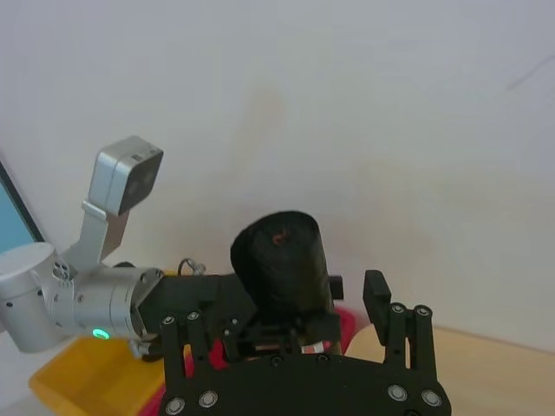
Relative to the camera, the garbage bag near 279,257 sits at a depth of 0.201 meters.
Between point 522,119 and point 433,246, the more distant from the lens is point 433,246.
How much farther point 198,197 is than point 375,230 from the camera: 0.126 meters.
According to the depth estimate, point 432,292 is 0.385 meters from the camera.
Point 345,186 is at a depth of 0.377 meters.
